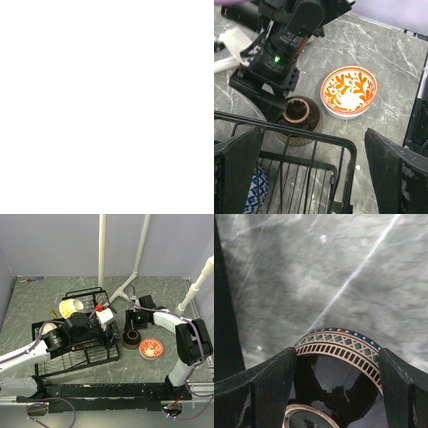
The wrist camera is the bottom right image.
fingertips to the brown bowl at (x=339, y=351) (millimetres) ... 11
